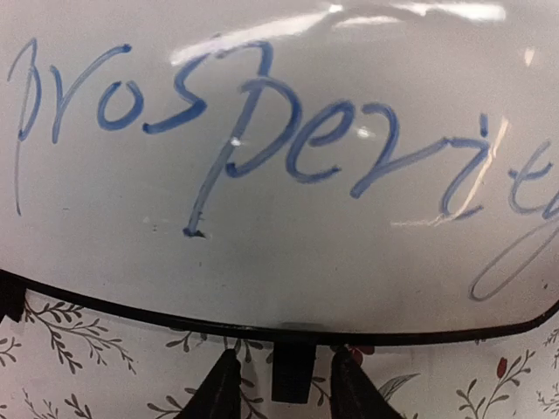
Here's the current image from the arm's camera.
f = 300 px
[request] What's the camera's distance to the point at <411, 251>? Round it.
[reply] ~8 cm
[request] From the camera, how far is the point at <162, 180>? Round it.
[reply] ~7 cm
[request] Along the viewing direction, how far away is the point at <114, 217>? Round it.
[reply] ~8 cm
